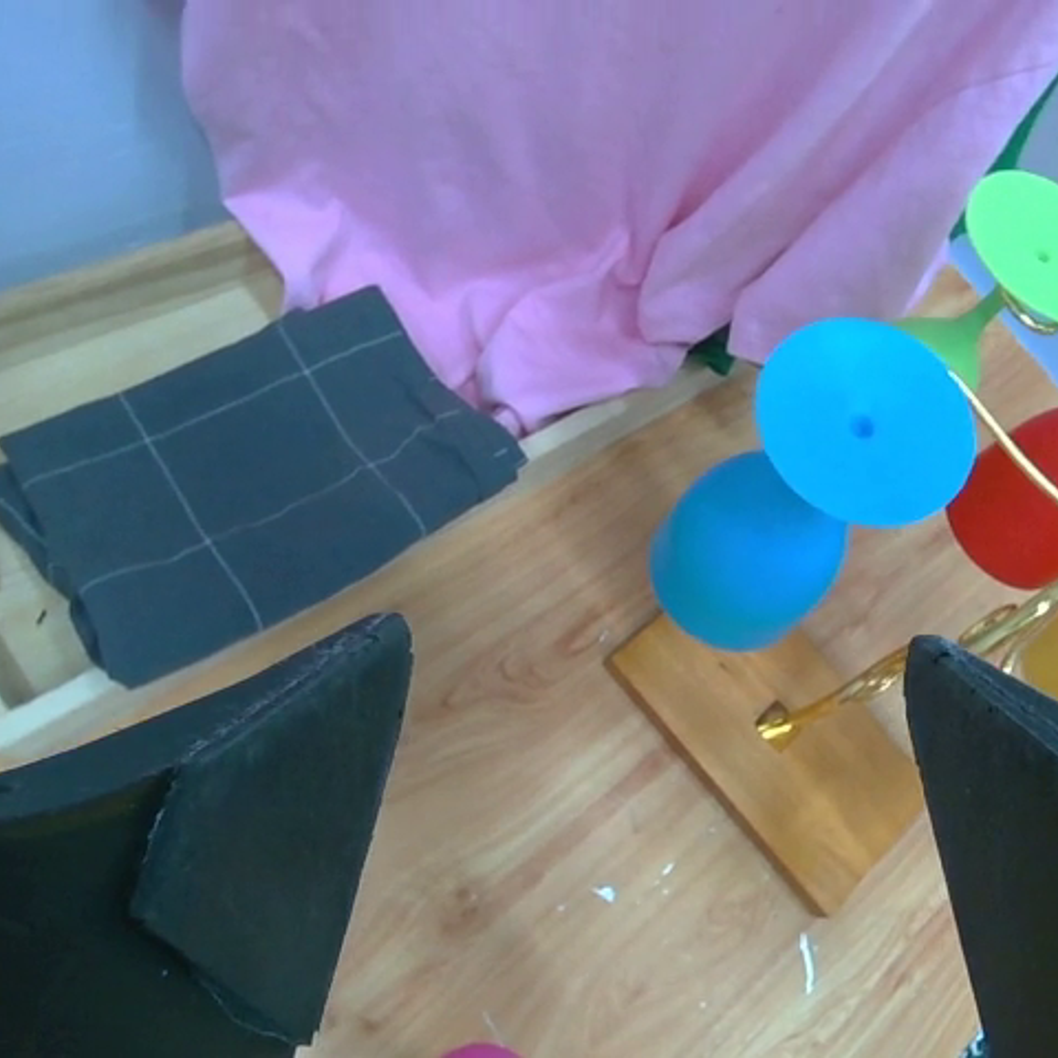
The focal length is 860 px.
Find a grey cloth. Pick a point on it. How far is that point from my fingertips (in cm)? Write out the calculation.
Where the fingertips would meet: at (650, 644), depth ~ 14.9 cm
Grey cloth: at (197, 505), depth ~ 47.5 cm
Ahead = object depth - fingertip depth = 47.5 - 14.9 = 32.6 cm
Right of the fingertips ~ -25.4 cm
Down from the fingertips ~ -3.6 cm
Total distance = sqrt(ahead**2 + right**2 + down**2) = sqrt(32.6**2 + (-25.4)**2 + (-3.6)**2) = 41.5 cm
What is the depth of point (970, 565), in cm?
70.2
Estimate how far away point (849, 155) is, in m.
0.425
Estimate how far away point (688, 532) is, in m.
0.376
